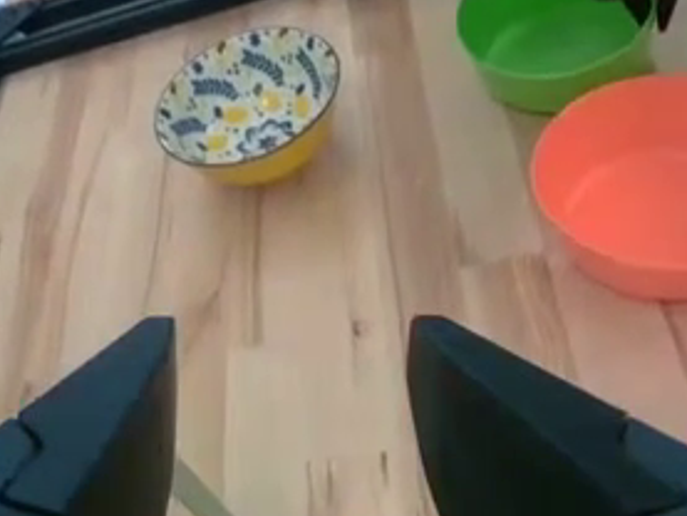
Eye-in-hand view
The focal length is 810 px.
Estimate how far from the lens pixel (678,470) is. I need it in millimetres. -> about 71 millimetres
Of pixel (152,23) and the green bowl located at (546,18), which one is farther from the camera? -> pixel (152,23)
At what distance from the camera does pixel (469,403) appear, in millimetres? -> about 89 millimetres
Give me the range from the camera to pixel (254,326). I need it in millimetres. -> about 455 millimetres
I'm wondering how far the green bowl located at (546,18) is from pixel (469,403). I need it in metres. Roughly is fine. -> about 0.49 metres
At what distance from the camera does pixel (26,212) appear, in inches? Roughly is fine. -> about 22 inches
